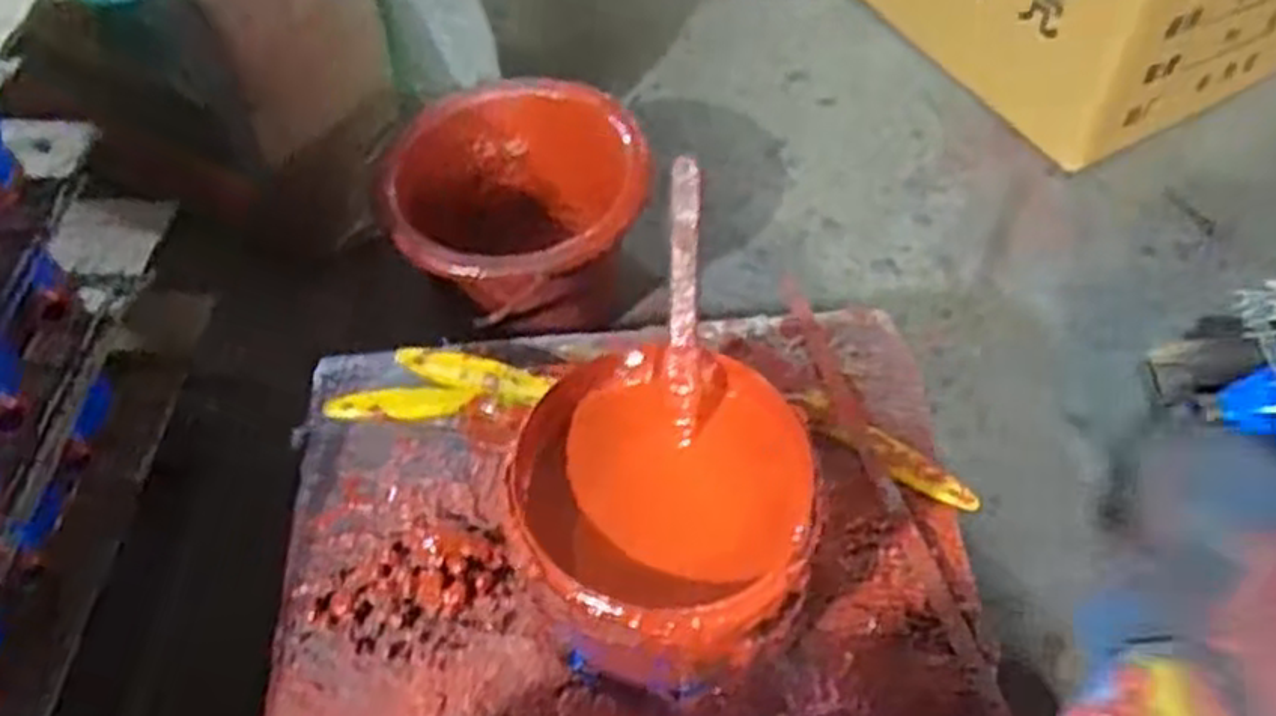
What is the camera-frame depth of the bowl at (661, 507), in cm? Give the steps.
Opposite edges: (661, 347), (661, 691)
Physical size across the line of sight ≈ 17.6 cm
Size in pixels = 691 − 347 = 344 px
Focal length ≈ 1030 px
Distance from the camera = focal length × physical size ÷ size in pixels = 1030 × 17.6 ÷ 344 = 52.7 cm
